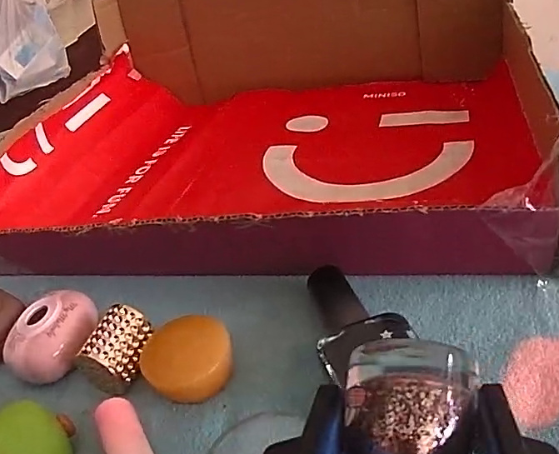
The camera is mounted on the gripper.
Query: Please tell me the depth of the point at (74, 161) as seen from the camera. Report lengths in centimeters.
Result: The depth is 38.7 cm.
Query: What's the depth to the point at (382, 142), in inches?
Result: Its depth is about 13.2 in.
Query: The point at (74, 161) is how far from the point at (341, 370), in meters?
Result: Just about 0.310 m.
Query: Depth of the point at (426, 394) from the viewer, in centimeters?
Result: Depth: 9.8 cm.
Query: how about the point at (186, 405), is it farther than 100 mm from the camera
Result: yes
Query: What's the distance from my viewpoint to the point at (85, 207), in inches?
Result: Estimated at 13.9 in.
